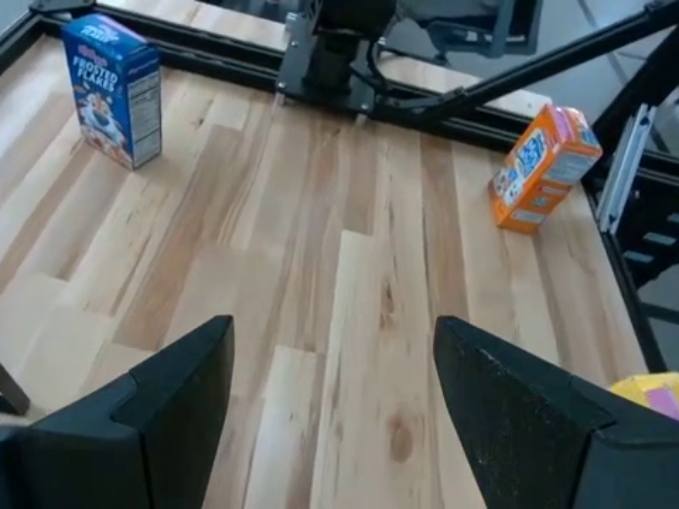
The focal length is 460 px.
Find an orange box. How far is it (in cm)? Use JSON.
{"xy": [555, 154], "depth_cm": 44.0}
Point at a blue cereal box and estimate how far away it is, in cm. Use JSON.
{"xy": [112, 57], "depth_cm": 37.6}
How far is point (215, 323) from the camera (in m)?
0.10
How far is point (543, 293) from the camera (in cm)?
47.7
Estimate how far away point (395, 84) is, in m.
0.63
